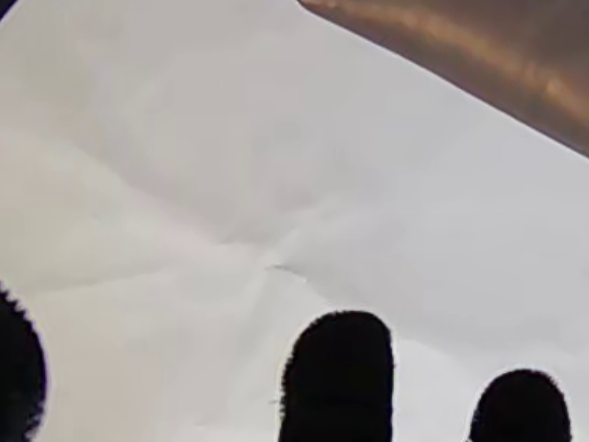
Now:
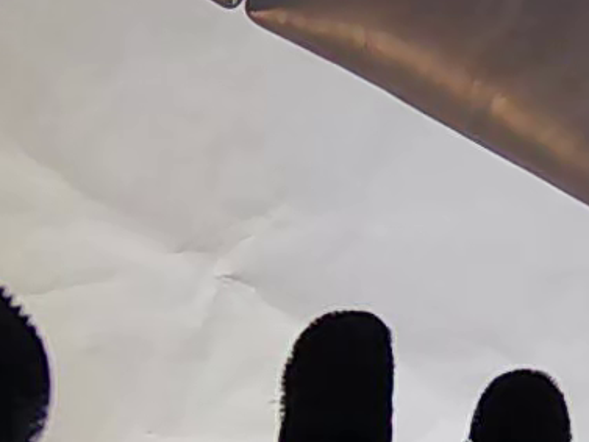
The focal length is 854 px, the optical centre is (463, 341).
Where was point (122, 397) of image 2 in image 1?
[171, 389]
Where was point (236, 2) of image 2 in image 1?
out of view
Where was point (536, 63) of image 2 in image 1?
out of view
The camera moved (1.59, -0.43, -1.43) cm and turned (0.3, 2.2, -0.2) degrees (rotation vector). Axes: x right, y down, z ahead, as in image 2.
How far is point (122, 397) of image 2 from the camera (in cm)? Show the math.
Same point in image 1: (171, 389)
Lens distortion: small
Corrected for the turn = (171, 389) rotated by (-0.3, -2.2, 0.2) degrees = (134, 393)
Disparity in x = 134 - 122 = 12 px
Pixels from centre = 134 - 463 = -329 px
Depth = (focal length * move right - pixels from centre * move ahead) / disparity = (854 * 1.59 - (-329) * (-1.43)) / 12 = (1357.86 - 470.47) / 12 = 887.39 / 12 = 73.9 cm
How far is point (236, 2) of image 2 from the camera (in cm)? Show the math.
Same point in image 1: out of view, so can't triangulate
Depth by eye ≈ 64.7 cm
